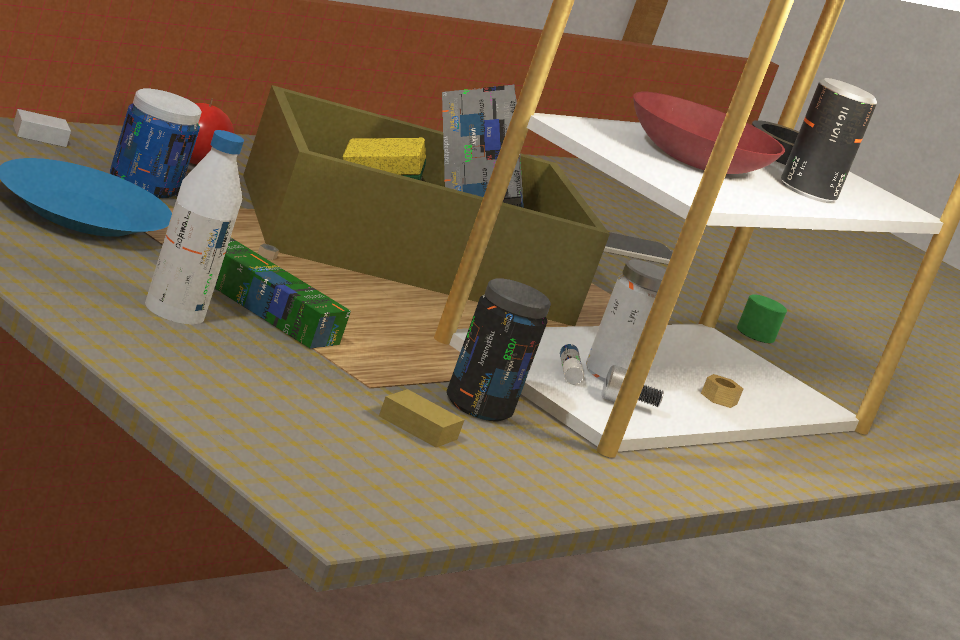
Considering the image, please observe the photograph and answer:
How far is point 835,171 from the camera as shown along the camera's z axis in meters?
2.307

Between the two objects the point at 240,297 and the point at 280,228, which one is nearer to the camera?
the point at 240,297

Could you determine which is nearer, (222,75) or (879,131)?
(222,75)

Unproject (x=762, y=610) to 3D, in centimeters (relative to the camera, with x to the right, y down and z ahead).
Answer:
(51.8, 53.3, 393.4)

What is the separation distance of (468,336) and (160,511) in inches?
45.99

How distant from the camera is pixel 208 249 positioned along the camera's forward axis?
2095 millimetres

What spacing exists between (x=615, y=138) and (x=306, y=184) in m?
0.360

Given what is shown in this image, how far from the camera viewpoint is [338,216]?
2.415 meters

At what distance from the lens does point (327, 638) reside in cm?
327.7

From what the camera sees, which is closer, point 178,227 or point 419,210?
point 178,227

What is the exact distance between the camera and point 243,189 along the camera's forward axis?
102.30 inches

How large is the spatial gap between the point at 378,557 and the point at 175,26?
119.4 centimetres

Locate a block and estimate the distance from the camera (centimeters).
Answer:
(421,418), 204.2 centimeters

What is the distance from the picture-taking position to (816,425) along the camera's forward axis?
2.448 metres

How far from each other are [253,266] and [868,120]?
2.216ft

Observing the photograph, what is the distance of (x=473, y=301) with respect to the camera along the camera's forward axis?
2.488 m

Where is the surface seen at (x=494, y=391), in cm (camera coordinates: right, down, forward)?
(1.4, 7.1, 213.3)

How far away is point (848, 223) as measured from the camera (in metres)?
2.293

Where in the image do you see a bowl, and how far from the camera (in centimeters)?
[702,125], 236.9 centimeters
